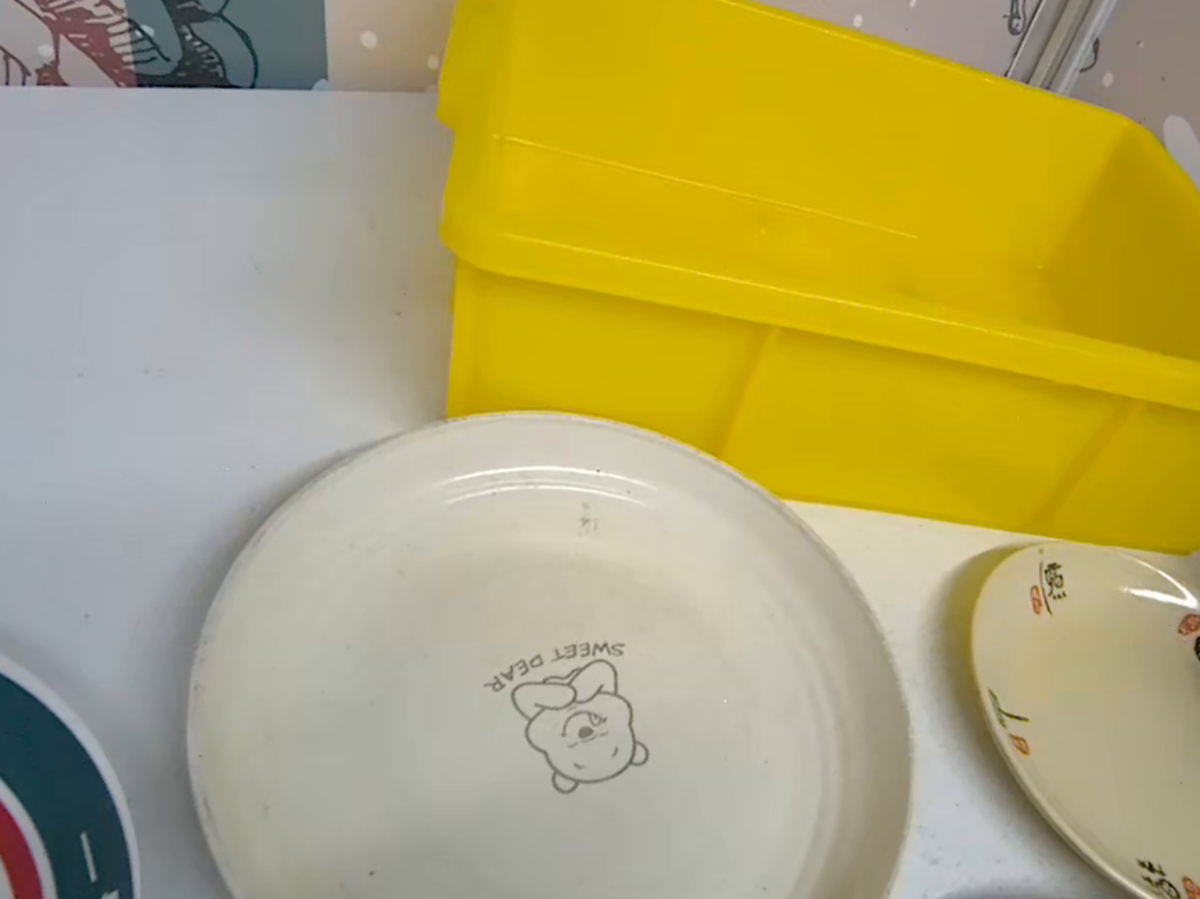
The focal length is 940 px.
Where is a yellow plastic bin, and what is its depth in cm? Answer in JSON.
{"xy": [829, 255], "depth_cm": 51.3}
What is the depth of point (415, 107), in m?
0.494
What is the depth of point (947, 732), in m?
0.330
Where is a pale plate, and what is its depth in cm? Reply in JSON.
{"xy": [552, 712], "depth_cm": 28.4}
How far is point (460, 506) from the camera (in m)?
0.329
